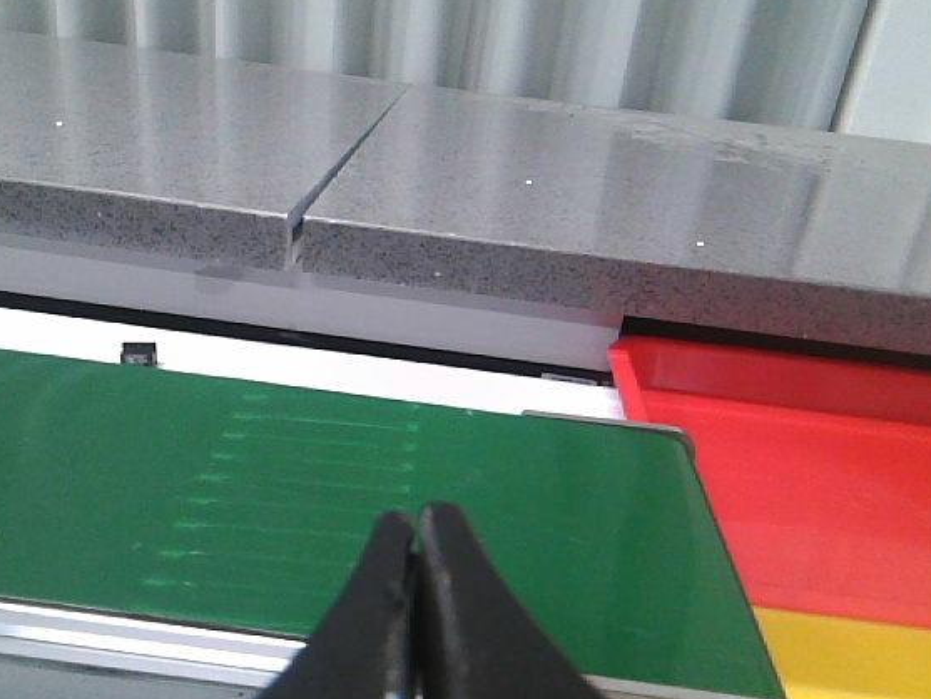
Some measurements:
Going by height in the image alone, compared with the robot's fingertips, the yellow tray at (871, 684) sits lower.
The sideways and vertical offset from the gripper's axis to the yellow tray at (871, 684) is 18.1 centimeters right and 17.5 centimeters down.
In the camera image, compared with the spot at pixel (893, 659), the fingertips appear higher.
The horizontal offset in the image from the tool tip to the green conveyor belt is 13.9 centimeters left.
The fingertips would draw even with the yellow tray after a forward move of 17.0 centimeters.
